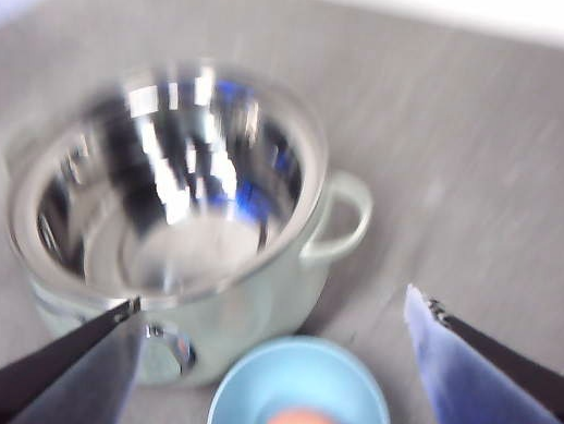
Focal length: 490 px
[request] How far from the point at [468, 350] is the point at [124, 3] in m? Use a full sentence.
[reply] The straight-line distance between the point at [124, 3] and the point at [468, 350] is 0.87 meters.
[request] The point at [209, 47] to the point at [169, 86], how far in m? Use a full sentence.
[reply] The estimated distance from the point at [169, 86] to the point at [209, 47] is 0.34 meters.
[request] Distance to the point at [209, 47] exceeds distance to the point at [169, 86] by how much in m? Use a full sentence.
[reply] The camera's distance to the point at [209, 47] is greater than its distance to the point at [169, 86] by 0.31 meters.
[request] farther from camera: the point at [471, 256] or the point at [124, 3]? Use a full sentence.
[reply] Measured from the camera, the farther of the point at [471, 256] and the point at [124, 3] is the point at [124, 3].
